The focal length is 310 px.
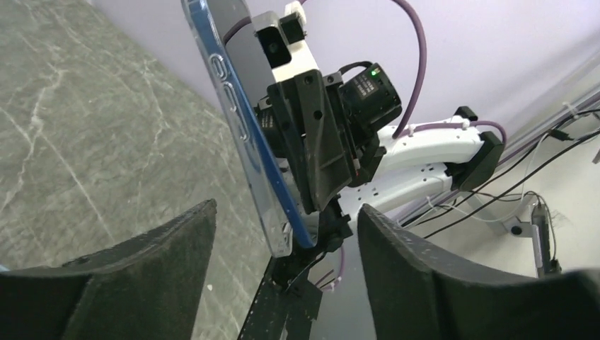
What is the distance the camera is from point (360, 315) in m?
0.633

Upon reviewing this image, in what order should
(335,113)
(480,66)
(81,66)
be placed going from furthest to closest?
(480,66) → (81,66) → (335,113)

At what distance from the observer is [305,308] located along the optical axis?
549 mm

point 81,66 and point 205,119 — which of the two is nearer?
point 81,66

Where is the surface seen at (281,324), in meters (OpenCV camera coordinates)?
(-0.029, 0.249, 0.499)

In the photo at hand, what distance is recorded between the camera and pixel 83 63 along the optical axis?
0.596m

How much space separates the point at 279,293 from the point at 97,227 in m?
0.304

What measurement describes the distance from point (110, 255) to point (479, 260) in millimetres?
1260

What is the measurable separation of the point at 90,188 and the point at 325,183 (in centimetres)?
39.0

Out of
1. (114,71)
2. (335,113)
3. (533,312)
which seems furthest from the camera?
(114,71)

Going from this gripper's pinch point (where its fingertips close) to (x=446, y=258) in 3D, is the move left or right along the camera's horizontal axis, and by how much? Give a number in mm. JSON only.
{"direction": "right", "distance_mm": 46}

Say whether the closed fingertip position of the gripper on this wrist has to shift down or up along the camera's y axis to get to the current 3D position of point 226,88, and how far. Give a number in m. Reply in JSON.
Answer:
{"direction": "up", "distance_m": 0.055}

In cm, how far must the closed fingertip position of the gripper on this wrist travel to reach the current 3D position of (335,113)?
15.4

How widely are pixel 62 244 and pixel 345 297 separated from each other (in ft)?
1.645

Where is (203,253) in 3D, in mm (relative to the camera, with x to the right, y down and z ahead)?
(-41, 34, 129)

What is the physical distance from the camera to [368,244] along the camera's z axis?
12.6 cm

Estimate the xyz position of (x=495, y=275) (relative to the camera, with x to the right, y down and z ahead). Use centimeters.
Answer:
(4.2, 2.2, 6.5)

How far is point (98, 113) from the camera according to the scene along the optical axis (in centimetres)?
54.0

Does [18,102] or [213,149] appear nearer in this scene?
[18,102]

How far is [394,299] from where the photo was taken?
92 millimetres

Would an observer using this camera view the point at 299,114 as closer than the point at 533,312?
No

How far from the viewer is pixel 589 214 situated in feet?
3.064

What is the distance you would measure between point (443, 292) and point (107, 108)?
2.125ft

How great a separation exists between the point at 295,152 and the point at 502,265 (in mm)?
1171

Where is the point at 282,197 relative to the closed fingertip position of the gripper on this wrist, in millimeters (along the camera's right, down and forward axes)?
(-3, -4, 16)

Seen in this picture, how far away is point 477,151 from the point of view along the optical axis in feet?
1.525

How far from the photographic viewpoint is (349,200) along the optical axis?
1.778 ft
